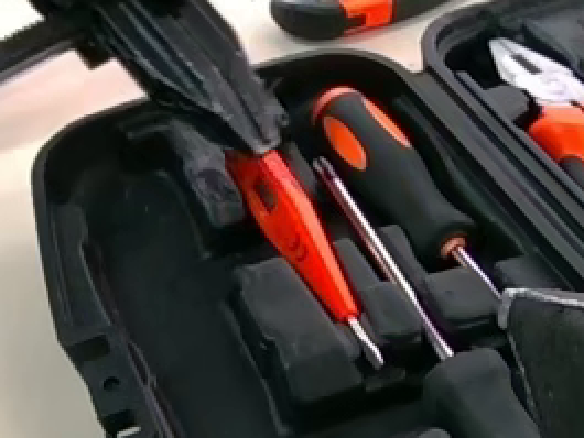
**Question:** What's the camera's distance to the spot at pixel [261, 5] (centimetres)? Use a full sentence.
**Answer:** The z-distance from the camera to the spot at pixel [261, 5] is 42.2 centimetres.

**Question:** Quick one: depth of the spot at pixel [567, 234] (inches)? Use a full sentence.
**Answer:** The depth of the spot at pixel [567, 234] is 10.3 inches.

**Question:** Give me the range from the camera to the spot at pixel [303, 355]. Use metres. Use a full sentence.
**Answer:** The spot at pixel [303, 355] appears at a camera distance of 0.235 metres.

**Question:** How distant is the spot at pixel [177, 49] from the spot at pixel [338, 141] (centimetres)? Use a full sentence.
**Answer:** Between the spot at pixel [338, 141] and the spot at pixel [177, 49], the distance is 6.7 centimetres.

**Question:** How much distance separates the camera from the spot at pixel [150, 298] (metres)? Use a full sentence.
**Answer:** Measured from the camera, the spot at pixel [150, 298] is 0.273 metres away.

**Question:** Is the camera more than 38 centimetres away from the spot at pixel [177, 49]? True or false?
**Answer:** False.

